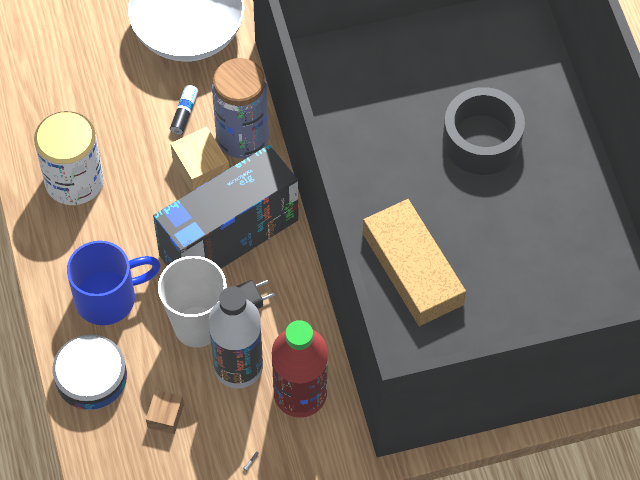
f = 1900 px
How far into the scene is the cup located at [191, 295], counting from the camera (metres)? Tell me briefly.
The cup located at [191, 295] sits about 2.27 meters away.
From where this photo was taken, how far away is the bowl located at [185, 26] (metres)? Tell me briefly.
I'd say 2.48 meters.
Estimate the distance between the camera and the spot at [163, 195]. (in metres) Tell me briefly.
2.37 meters.
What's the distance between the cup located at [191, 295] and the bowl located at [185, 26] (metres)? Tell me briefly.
Approximately 0.41 meters.
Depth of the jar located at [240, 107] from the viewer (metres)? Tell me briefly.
The camera is 2.28 meters from the jar located at [240, 107].
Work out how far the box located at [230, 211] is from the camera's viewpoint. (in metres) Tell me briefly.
It's roughly 2.24 meters from the lens.
